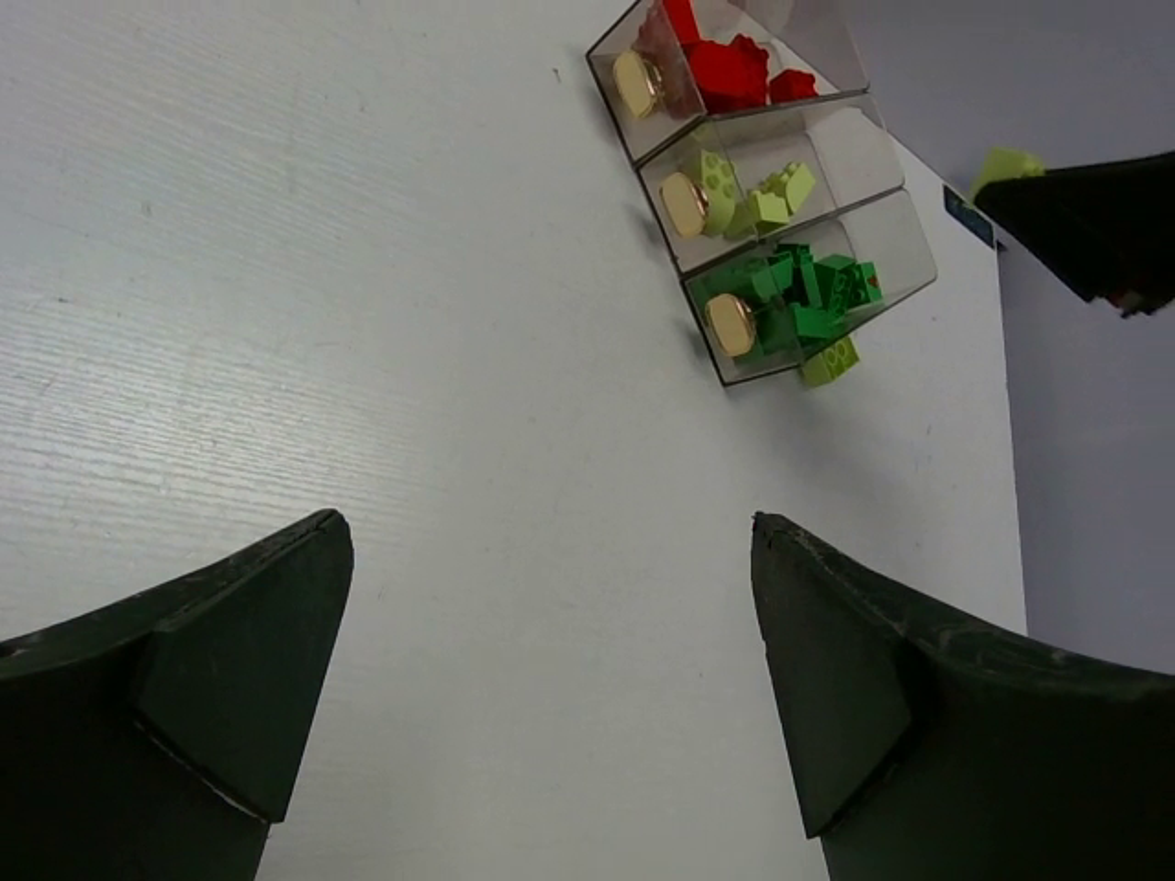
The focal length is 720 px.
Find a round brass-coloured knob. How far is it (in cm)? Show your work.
Location: (727, 316)
Endpoints: (719, 296), (746, 353)
Size in pixels = sqrt((746 - 719)^2 + (353 - 296)^2) = 63 px
True size ≈ 3.9 cm
Depth = focal length * true size / size in pixels = 720 * 3.9 / 63 = 44.6 cm
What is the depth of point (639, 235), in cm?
46.5
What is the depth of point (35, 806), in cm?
6.5
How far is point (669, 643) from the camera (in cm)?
42.2
